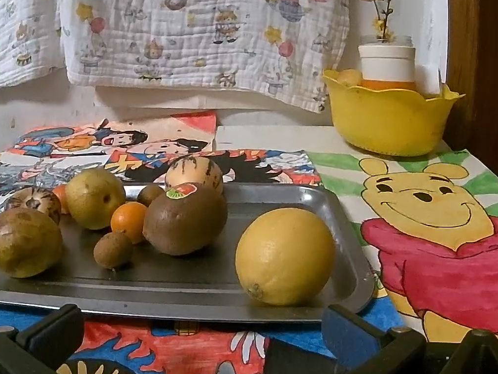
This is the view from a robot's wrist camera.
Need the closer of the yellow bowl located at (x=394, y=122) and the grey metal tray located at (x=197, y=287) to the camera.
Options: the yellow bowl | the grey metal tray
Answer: the grey metal tray
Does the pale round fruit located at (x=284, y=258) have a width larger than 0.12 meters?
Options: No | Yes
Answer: No
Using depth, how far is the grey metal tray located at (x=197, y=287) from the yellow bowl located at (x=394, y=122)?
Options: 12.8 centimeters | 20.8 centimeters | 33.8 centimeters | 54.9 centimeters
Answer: 33.8 centimeters
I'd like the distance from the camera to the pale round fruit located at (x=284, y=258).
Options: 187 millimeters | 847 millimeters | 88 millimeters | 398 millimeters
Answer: 187 millimeters
